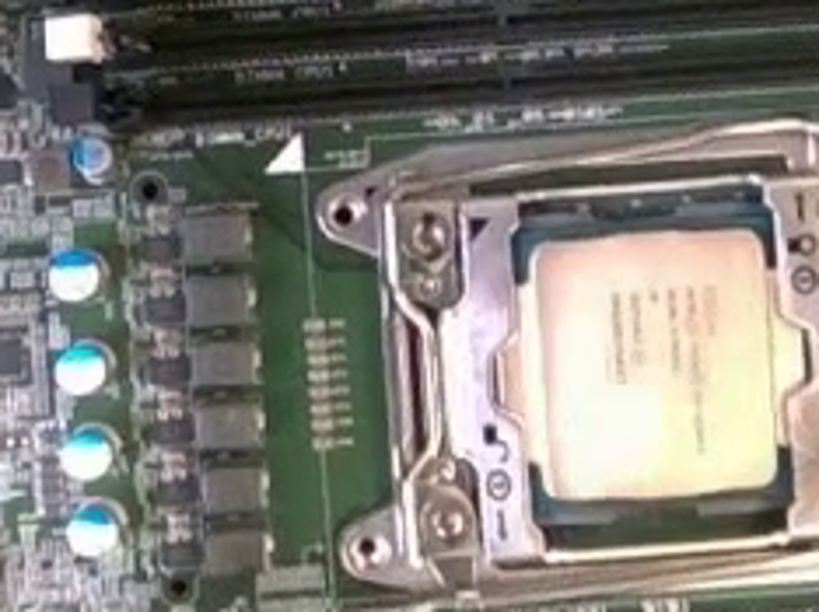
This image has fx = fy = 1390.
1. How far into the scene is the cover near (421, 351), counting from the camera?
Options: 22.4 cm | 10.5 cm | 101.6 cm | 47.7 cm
22.4 cm
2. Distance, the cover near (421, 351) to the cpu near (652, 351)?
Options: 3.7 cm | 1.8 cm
3.7 cm
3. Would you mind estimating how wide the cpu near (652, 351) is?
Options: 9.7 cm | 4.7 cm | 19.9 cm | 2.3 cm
4.7 cm
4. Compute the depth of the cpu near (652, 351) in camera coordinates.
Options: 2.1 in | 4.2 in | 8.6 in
8.6 in
